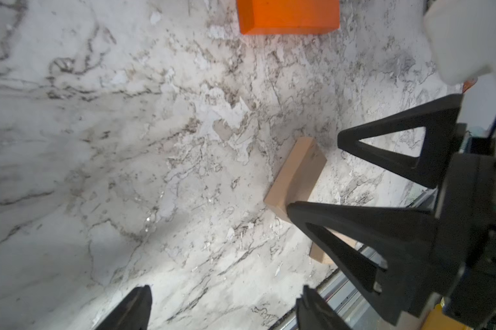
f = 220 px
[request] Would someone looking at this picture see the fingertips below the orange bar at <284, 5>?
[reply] Yes
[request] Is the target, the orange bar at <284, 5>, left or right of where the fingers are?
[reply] Right
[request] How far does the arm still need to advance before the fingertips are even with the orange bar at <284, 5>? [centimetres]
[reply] 10 cm
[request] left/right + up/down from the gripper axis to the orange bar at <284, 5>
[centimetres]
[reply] 4 cm to the right, 11 cm up
